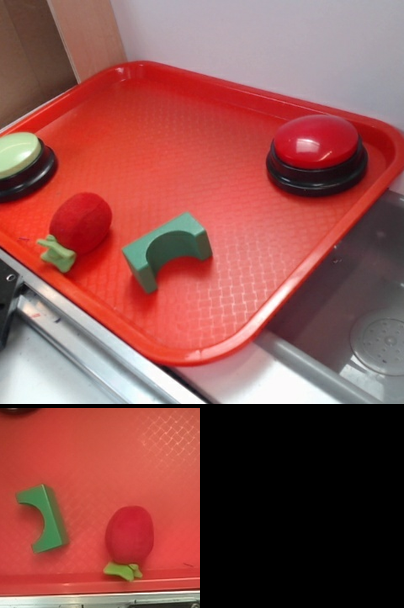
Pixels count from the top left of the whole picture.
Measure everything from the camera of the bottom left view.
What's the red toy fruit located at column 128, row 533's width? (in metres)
0.043 metres.
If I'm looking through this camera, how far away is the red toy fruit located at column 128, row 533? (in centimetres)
24.7 centimetres.
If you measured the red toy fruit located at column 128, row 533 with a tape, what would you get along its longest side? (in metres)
0.066 metres.
